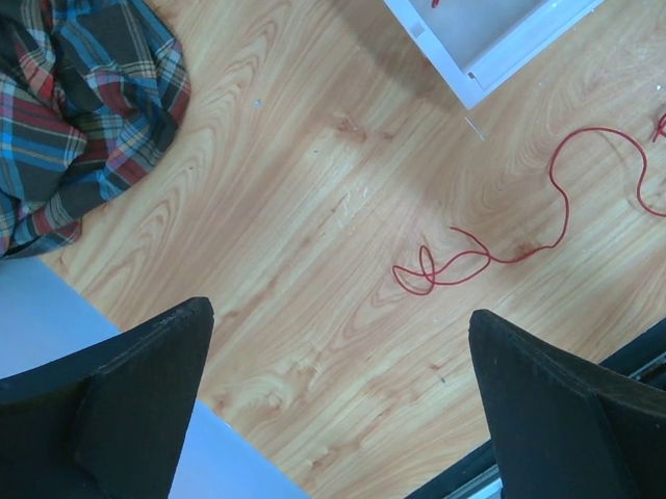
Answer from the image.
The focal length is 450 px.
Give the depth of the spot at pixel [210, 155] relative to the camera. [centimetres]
39.8 cm
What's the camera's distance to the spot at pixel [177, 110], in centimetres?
37.9 cm
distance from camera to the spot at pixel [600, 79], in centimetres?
31.0 cm
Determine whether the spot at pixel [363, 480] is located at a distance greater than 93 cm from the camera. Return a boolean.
false
